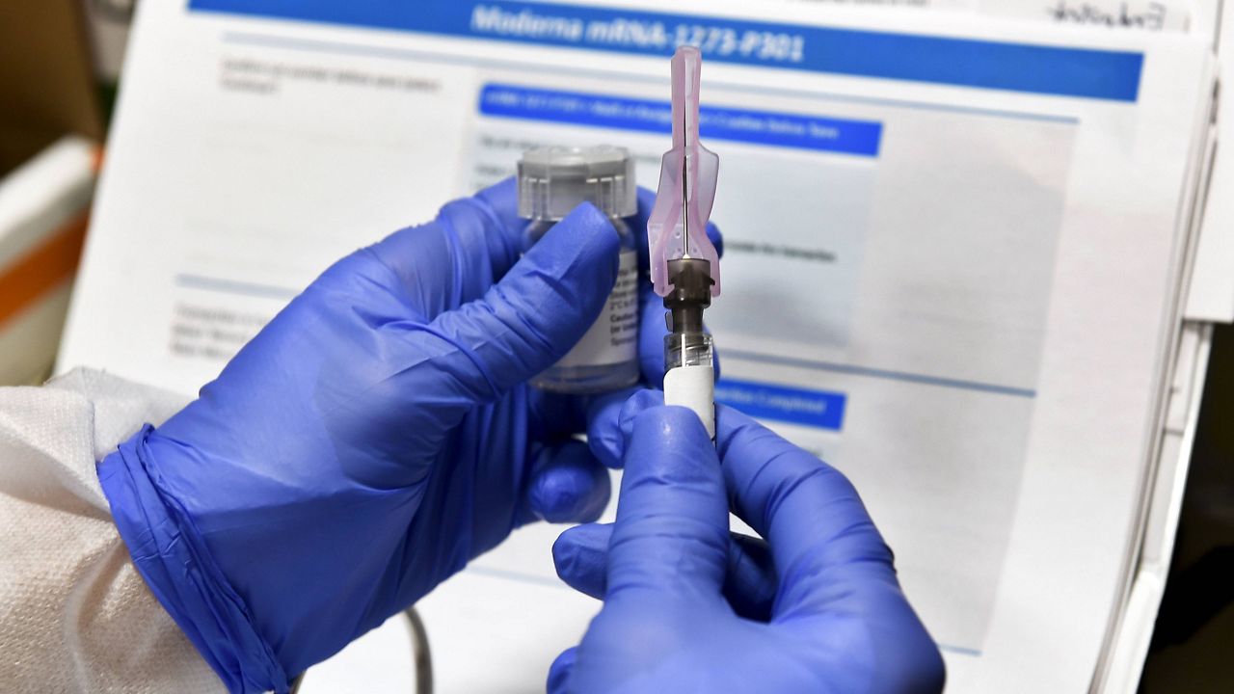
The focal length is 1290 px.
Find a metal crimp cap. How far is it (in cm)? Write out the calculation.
Position in the image: (576, 181)
Opposite edges: (519, 184), (633, 179)
Size in the image = √((633 - 519)² + (184 - 179)²) = 114 px
Physical size ≈ 2.0 cm
Depth = focal length · physical size / size in the image = 1290 · 2.0 / 114 = 22.6 cm
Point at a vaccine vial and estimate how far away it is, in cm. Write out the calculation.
Position in the image: (615, 200)
Opposite edges: (573, 148), (604, 390)
Size in the image = √((604 - 573)² + (390 - 148)²) = 244 px
Physical size ≈ 4.4 cm
Depth = focal length · physical size / size in the image = 1290 · 4.4 / 244 = 23.3 cm
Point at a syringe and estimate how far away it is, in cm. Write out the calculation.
Position in the image: (687, 246)
Opposite edges: (680, 49), (713, 435)
Size in the image = √((713 - 680)² + (435 - 49)²) = 387 px
Physical size ≈ 6.3 cm
Depth = focal length · physical size / size in the image = 1290 · 6.3 / 387 = 21.0 cm
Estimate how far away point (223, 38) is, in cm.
30.8
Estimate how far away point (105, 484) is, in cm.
22.3
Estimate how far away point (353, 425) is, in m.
0.223
